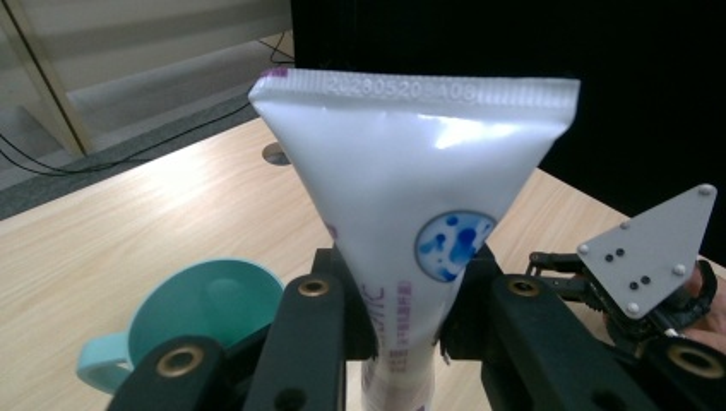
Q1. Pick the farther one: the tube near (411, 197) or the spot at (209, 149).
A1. spot at (209, 149)

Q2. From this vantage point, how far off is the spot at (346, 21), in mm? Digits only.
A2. 1410

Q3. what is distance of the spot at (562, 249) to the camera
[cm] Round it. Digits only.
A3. 42

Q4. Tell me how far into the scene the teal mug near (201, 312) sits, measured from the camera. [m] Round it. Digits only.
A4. 0.26

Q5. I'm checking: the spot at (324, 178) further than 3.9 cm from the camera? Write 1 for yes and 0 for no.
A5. 1

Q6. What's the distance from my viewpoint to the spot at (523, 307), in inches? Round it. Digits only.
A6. 3

